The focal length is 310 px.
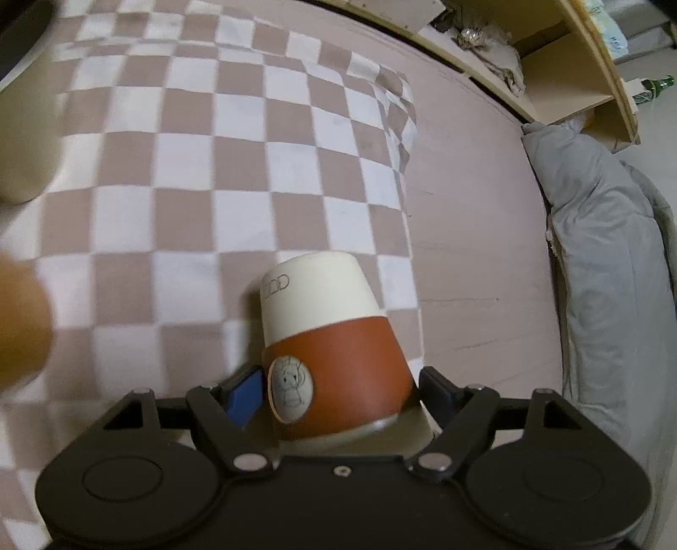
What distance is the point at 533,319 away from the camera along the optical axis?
1.698ft

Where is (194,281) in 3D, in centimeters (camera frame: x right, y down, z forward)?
(-8.5, -0.7, 16.1)

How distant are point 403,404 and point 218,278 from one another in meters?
0.12

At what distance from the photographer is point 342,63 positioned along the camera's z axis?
0.28 meters

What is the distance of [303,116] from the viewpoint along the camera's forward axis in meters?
0.21

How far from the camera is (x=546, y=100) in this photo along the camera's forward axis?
604mm

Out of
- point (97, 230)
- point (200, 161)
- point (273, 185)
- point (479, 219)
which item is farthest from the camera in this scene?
point (479, 219)

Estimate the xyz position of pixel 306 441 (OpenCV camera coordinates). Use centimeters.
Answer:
(-1.5, 5.4, 10.7)

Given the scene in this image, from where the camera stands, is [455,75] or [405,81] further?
[455,75]

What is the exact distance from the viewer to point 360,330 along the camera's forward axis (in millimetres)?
120

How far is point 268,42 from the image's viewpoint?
9.36 inches

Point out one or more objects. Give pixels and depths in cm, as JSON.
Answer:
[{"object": "checkered cloth", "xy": [254, 140], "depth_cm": 19.0}, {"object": "brown sleeve", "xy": [334, 351], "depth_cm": 11.3}]

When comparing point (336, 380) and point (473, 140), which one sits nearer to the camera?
point (336, 380)

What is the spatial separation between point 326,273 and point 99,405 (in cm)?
14.1

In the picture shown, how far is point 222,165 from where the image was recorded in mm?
177

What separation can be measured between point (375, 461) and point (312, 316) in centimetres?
7.0

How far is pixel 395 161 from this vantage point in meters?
0.27

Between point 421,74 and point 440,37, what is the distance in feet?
0.47
